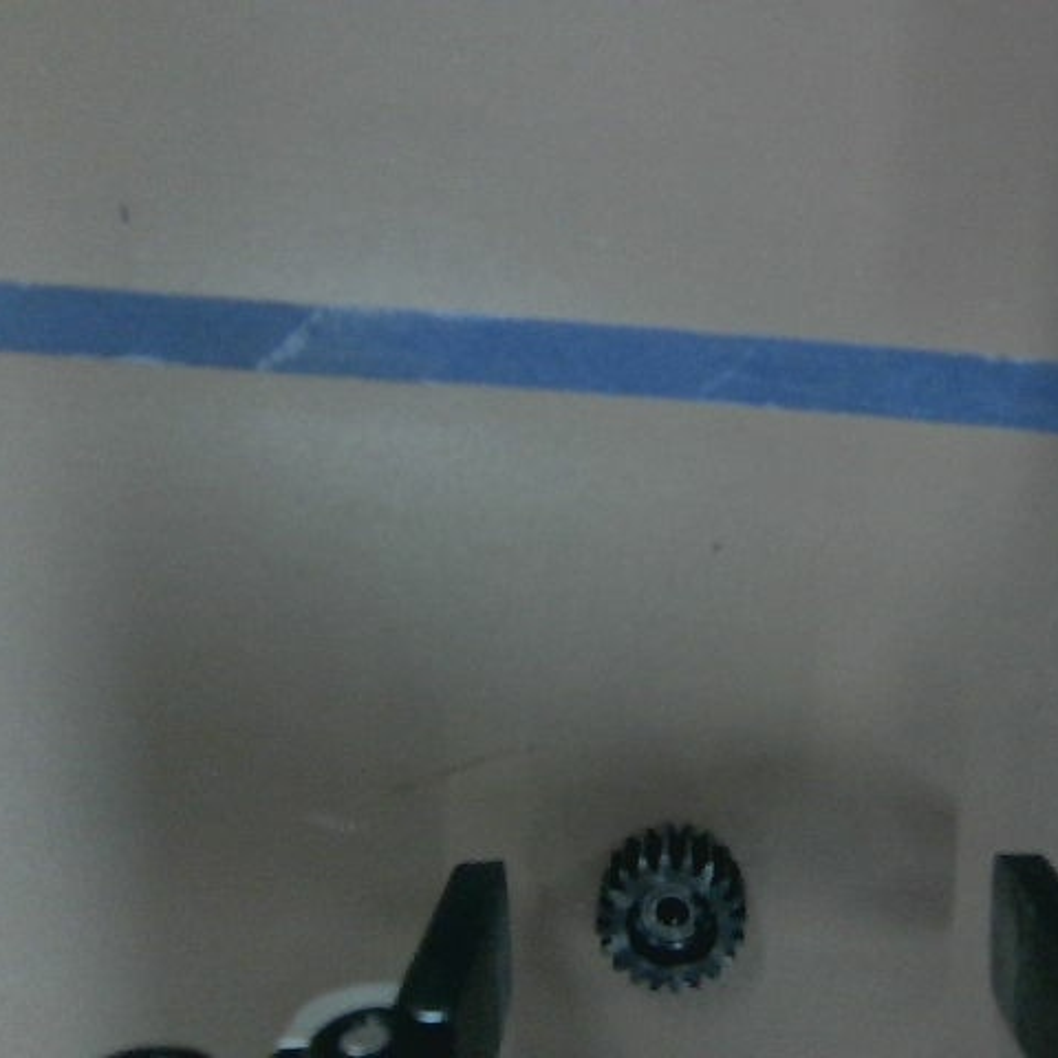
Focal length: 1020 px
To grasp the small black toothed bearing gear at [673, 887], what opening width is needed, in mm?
22 mm.
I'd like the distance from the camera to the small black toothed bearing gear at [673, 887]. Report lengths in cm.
15.2 cm.
